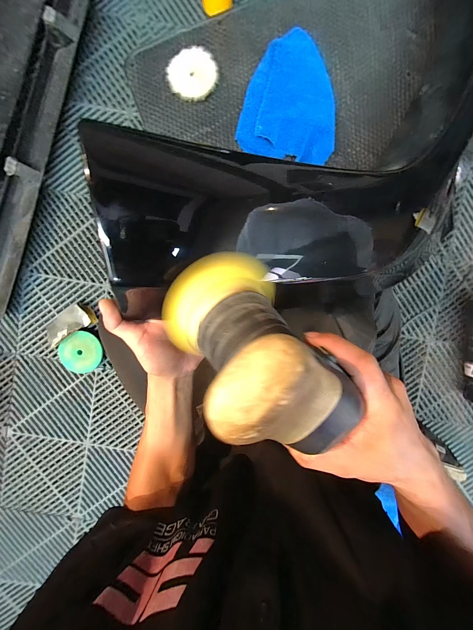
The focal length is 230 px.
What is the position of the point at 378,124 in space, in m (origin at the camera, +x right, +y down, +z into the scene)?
(0.318, -0.426, 0.510)

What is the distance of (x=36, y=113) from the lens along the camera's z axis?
1.659 ft

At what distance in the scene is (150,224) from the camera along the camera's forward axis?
0.37 meters

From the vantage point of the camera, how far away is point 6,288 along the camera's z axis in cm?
51.8

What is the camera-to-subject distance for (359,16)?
0.49 m

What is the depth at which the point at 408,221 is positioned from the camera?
0.44 meters

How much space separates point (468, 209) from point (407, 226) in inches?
9.77

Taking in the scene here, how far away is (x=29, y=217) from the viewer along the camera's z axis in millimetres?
509

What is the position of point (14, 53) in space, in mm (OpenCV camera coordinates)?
(-452, -533, 463)

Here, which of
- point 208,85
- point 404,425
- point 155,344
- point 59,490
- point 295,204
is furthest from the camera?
point 59,490

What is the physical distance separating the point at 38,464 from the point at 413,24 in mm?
1337

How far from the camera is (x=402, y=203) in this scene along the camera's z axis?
43.2 cm

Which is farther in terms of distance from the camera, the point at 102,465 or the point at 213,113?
the point at 102,465

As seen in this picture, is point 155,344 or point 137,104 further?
point 137,104

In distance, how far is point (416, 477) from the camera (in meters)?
0.19

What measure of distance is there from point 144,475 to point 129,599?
11.2 centimetres

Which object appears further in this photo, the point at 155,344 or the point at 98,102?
the point at 98,102

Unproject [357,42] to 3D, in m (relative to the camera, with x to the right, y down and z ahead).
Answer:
(0.263, -0.590, 0.493)

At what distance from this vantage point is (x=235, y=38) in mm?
490

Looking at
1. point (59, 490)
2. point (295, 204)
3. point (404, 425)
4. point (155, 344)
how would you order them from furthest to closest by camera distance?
point (59, 490), point (155, 344), point (295, 204), point (404, 425)

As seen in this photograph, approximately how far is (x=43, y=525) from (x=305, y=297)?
0.86 m

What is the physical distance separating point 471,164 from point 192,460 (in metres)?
0.85

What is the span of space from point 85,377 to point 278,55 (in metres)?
0.82
